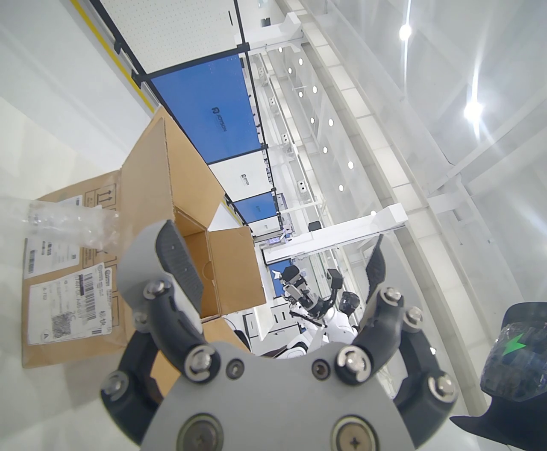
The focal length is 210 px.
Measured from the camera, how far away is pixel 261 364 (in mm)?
60

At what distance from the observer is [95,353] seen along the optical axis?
0.697 feet

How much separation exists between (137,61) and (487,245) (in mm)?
6034

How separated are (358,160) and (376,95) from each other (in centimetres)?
167.5

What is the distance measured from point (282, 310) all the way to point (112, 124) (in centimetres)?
312.3

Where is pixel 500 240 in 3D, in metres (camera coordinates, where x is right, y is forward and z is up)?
(4.092, 3.480, -0.288)

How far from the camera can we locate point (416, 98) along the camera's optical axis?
4265 mm

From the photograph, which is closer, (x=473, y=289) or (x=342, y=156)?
(x=473, y=289)

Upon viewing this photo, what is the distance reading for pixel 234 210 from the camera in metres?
4.690

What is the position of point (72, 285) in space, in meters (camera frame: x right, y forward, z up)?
(-0.256, 0.236, -0.074)

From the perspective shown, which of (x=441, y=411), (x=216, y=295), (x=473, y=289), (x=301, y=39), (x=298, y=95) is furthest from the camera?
(x=298, y=95)

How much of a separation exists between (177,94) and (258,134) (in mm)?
1125

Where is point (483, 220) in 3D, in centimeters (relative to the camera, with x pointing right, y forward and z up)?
(390.8, 368.8, 8.8)

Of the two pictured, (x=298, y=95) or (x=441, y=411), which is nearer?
(x=441, y=411)

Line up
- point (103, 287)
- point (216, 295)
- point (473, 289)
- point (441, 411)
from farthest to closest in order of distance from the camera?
point (473, 289) > point (216, 295) > point (103, 287) > point (441, 411)

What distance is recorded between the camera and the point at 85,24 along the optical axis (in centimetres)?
130.6

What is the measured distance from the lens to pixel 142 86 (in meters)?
1.982

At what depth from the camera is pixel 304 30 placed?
625.4 centimetres

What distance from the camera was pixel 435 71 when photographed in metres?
3.718

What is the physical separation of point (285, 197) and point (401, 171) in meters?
3.574

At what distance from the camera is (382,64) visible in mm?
4763

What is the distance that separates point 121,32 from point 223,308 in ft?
7.910
